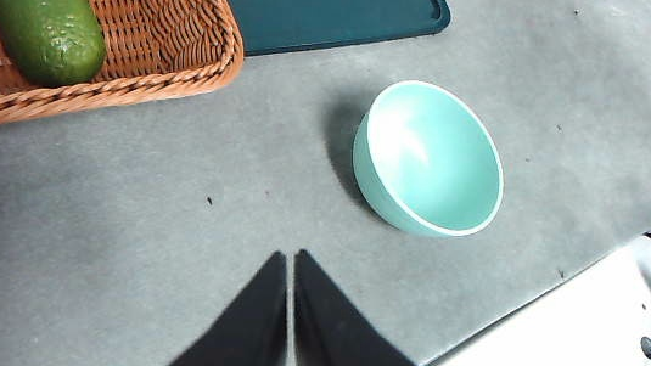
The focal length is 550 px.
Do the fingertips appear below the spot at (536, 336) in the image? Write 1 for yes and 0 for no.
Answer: 0
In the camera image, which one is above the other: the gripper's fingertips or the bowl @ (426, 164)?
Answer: the bowl @ (426, 164)
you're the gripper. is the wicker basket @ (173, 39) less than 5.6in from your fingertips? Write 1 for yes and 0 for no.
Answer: 0
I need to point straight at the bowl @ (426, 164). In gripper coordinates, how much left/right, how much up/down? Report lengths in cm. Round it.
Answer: right: 11cm, down: 12cm
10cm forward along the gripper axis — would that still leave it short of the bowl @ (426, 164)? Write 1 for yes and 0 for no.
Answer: 1
